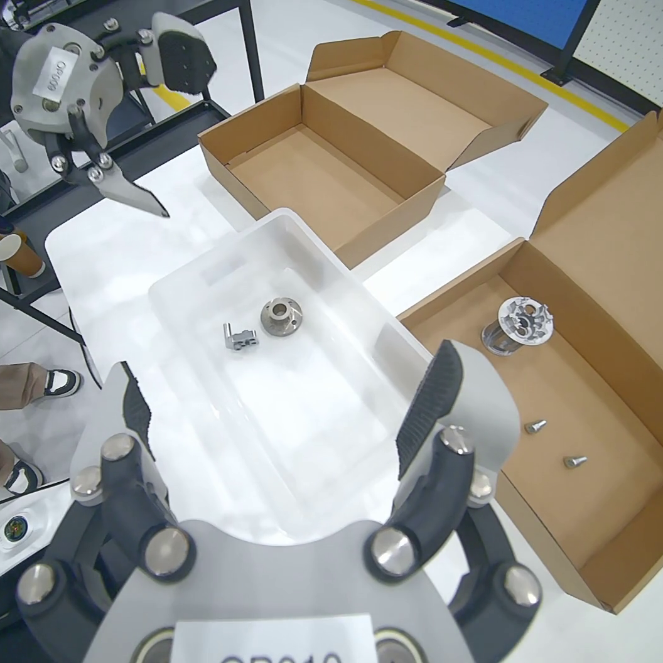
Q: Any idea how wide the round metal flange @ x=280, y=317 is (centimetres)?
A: approximately 5.4 centimetres
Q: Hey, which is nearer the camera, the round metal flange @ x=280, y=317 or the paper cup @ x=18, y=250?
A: the round metal flange
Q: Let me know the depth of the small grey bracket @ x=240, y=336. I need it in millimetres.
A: approximately 381 millimetres
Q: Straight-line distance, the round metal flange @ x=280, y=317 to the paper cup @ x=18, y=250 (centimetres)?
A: approximately 76.5 centimetres
